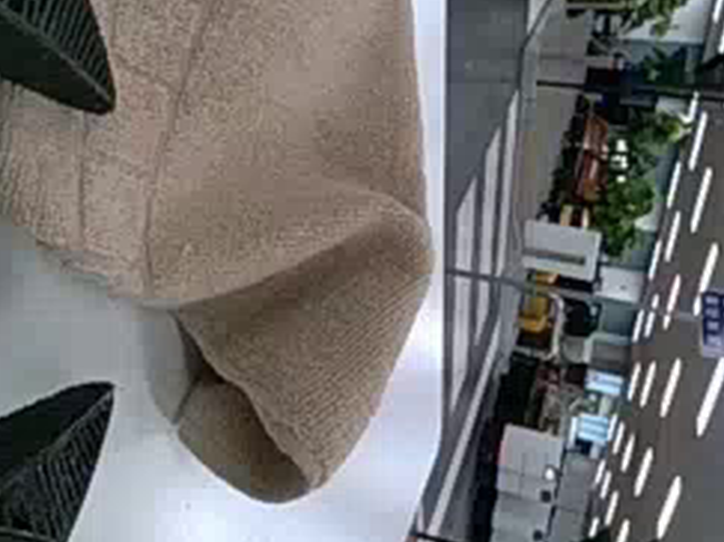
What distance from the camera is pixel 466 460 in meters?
7.381

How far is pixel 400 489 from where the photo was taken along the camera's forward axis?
800 mm

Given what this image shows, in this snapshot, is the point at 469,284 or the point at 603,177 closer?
the point at 469,284

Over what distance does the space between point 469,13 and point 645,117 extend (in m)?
10.077

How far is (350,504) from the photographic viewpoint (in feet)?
2.134

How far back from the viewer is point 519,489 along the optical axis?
870.4 cm

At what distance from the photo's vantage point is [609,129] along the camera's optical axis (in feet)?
41.983

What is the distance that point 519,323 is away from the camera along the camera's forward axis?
9.099 m

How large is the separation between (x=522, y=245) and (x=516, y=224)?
0.867ft

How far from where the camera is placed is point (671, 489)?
8.924 metres

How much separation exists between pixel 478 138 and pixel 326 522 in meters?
4.711

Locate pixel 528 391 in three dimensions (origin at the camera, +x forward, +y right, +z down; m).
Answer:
(9.592, 2.458, 1.773)

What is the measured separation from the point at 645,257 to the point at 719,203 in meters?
4.922

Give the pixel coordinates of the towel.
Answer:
[263,117]

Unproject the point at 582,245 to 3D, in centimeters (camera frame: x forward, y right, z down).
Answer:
(762.5, 260.2, -30.4)

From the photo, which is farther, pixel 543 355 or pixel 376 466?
pixel 543 355

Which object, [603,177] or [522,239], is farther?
[603,177]

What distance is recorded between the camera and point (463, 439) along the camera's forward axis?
694.7cm
